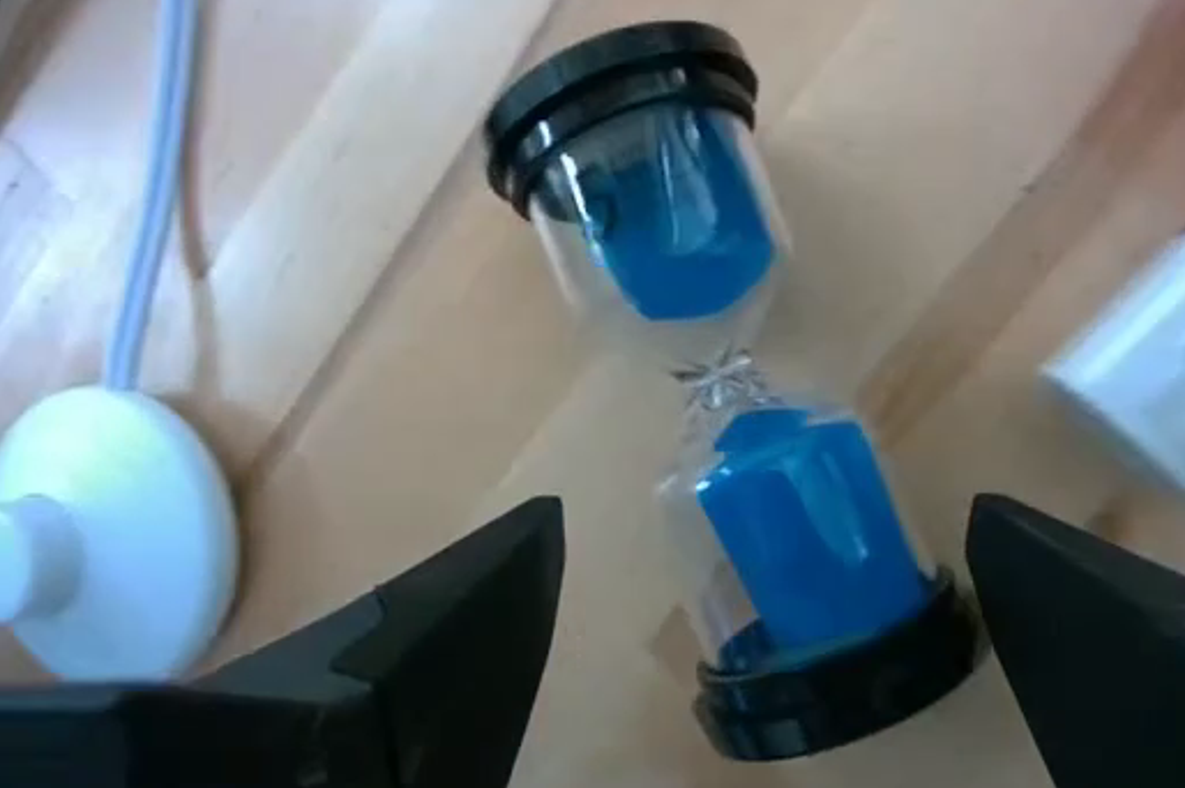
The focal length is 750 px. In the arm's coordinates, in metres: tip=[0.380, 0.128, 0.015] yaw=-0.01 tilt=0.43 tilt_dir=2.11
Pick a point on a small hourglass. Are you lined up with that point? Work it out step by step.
Small hourglass: at (831, 620)
Going straight down, the gripper lands at: (772, 524)
Gap right in the picture ≈ 0.009 m
Gap up in the picture ≈ -0.013 m
Picture right, in the arm's axes = (cos(yaw), sin(yaw)) = (cos(-0.01), sin(-0.01)) = (1.000, -0.010)
Picture up, in the arm's axes = (-sin(yaw), cos(yaw)) = (0.010, 1.000)
Move = gap right × picture right + gap up × picture up = 0.009 × (1.000, -0.010) + (-0.013) × (0.010, 1.000) = (0.009, -0.013) m
New position = tip + move = (0.380, 0.128) + (0.009, -0.013) = (0.389, 0.115) m
Length of the move = √(0.009² + (-0.013)²) = 0.016 m
Lined up (within 0.02 m)? 0.016 < 0.02, so yes
